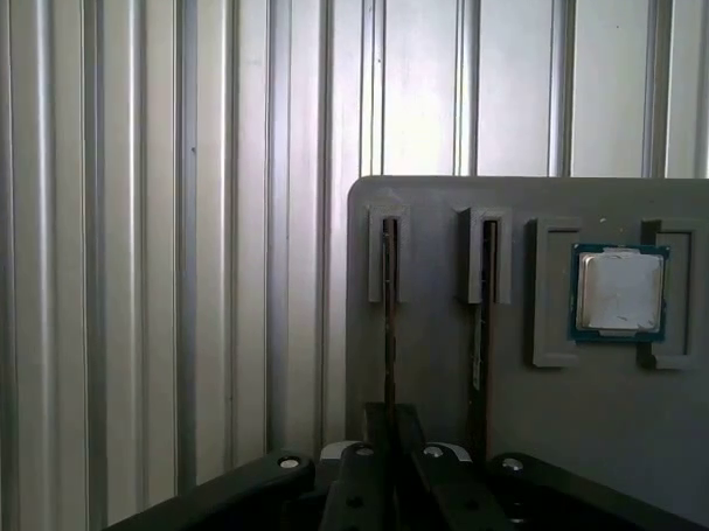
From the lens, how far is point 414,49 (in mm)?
192

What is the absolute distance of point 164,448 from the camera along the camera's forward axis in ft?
0.649

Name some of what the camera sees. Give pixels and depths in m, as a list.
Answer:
- small square silver processor chip (618, 292): 0.173 m
- ram (389, 294): 0.182 m

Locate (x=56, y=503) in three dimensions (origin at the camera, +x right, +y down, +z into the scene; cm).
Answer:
(-13.1, 10.5, 20.0)

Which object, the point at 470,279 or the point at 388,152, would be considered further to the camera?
the point at 388,152

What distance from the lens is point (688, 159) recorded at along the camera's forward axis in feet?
0.620

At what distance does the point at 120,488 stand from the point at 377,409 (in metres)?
0.127

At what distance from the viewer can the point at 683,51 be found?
189 mm

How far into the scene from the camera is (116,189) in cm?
19.6

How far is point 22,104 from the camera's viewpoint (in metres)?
0.197

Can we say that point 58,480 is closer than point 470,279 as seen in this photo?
No

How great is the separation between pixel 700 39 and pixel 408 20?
0.392ft

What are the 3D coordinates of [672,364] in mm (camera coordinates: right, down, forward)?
(122, 38, 174)

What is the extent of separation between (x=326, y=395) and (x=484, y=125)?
0.131m

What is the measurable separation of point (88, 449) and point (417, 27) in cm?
22.9

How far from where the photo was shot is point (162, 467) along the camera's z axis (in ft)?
0.650

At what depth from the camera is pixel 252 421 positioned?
0.197 m
